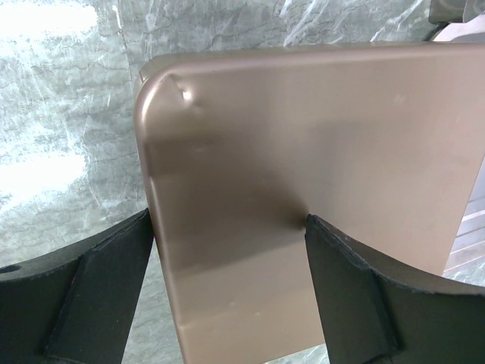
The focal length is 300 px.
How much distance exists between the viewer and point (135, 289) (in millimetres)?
125

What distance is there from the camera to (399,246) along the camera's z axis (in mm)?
179

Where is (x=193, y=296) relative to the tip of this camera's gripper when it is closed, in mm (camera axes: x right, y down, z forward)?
(-18, 39, 0)

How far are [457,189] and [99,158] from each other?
0.21m

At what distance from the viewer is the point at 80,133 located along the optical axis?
160 mm

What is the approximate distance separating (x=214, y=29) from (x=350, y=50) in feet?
0.25

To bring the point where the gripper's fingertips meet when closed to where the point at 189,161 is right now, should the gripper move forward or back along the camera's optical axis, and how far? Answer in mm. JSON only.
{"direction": "back", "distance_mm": 31}

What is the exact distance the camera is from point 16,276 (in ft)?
0.22

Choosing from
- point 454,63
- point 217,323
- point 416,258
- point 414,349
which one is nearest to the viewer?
point 414,349

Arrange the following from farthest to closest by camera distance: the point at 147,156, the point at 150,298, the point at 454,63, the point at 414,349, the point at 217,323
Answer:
the point at 150,298 → the point at 217,323 → the point at 454,63 → the point at 147,156 → the point at 414,349

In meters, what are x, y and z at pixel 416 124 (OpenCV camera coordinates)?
(0.086, -0.029, 0.144)

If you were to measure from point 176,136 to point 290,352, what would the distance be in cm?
15.9

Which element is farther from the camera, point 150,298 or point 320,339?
point 150,298

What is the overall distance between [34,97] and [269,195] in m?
0.13

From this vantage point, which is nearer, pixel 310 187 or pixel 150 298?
pixel 310 187

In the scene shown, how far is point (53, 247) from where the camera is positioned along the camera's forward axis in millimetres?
182

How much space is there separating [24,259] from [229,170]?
0.483ft

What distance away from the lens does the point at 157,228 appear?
12.8 cm

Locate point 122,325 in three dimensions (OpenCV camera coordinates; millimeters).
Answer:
(-45, 54, 112)

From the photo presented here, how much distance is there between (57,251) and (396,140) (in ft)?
0.49

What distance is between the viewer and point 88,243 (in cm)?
9.8

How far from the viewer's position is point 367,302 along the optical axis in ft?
0.25

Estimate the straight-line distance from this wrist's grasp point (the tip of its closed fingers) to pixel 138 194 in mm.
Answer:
69

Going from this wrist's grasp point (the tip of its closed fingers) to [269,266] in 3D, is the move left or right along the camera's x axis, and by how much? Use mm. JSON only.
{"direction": "right", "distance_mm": 20}

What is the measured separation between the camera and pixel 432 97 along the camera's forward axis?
141mm

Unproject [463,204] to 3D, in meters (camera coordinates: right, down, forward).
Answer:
(0.135, 0.012, 0.178)

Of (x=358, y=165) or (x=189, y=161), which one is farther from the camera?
(x=358, y=165)
